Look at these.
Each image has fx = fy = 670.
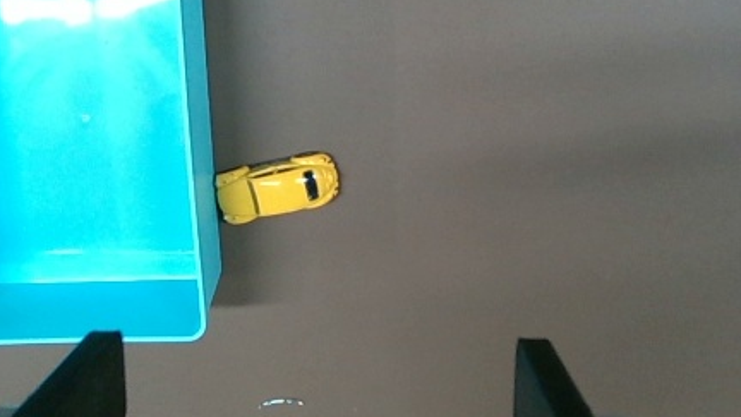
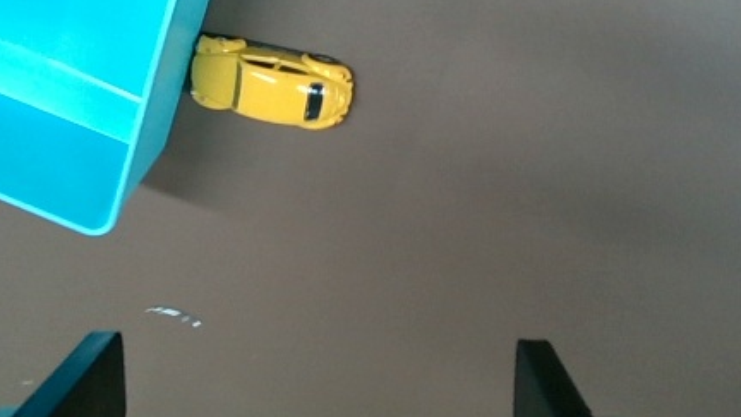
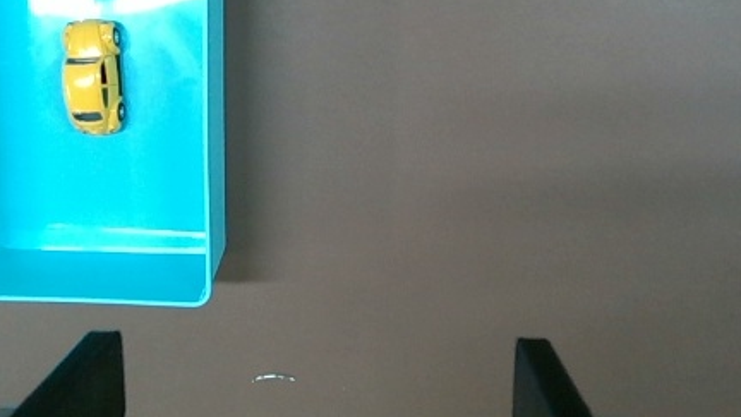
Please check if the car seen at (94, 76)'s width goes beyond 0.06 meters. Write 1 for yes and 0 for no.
0
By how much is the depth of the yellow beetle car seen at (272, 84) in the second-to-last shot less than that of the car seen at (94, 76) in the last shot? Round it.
0.17 meters
